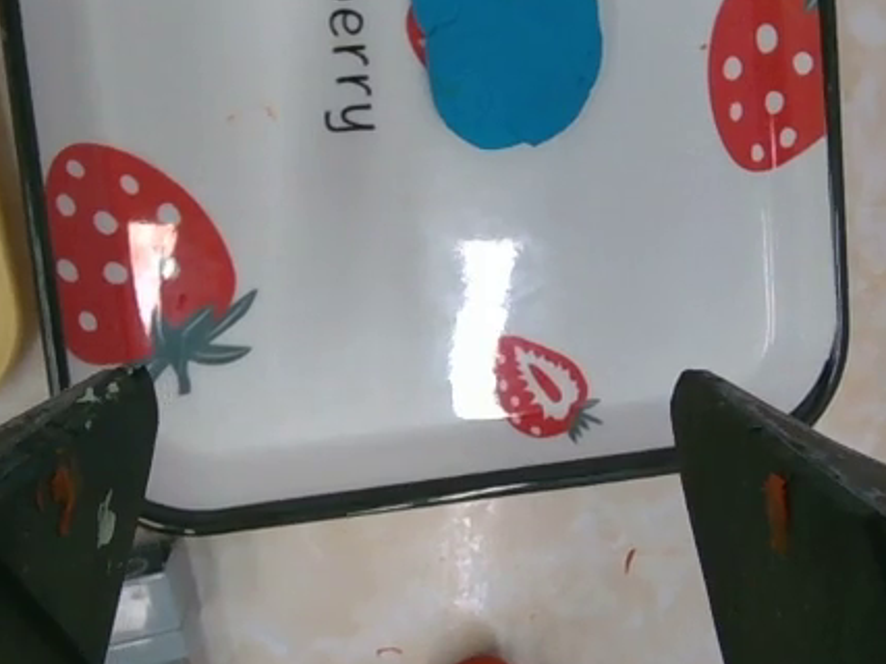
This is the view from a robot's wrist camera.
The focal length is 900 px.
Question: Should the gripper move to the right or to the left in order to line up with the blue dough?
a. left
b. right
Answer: b

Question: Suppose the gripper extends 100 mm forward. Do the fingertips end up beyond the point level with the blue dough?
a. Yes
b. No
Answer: b

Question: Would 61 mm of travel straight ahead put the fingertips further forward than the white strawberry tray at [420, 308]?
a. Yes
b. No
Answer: b

